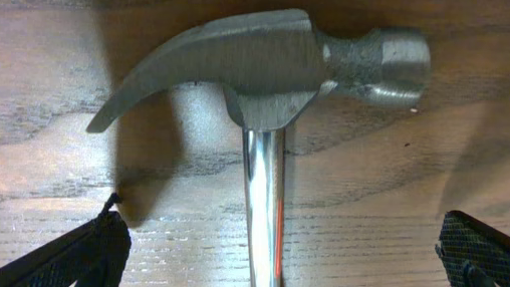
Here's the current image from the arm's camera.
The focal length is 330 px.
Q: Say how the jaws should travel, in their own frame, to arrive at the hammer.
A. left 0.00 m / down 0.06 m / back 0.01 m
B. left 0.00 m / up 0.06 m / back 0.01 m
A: B
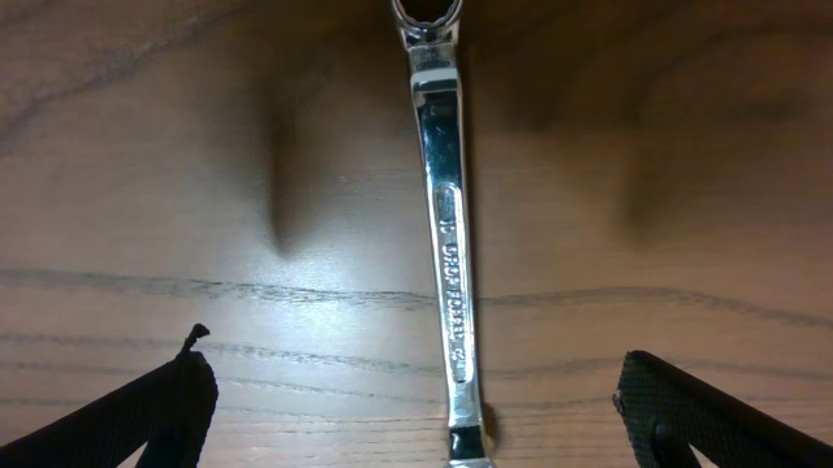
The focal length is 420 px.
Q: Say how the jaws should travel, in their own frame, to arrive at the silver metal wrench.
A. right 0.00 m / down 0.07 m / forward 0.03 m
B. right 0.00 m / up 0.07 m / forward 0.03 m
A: B
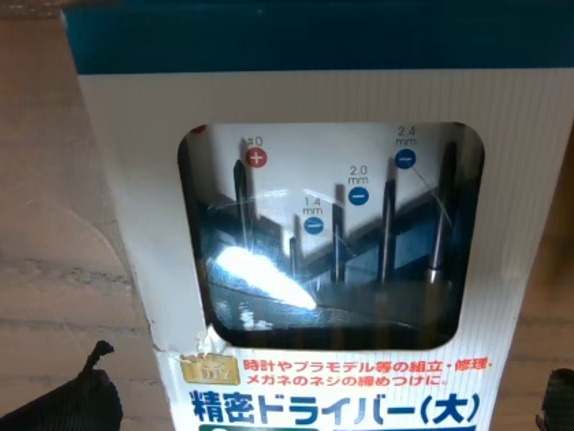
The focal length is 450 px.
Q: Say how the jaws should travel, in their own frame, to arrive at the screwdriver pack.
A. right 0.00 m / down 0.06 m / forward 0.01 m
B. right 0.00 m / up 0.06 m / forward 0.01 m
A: B
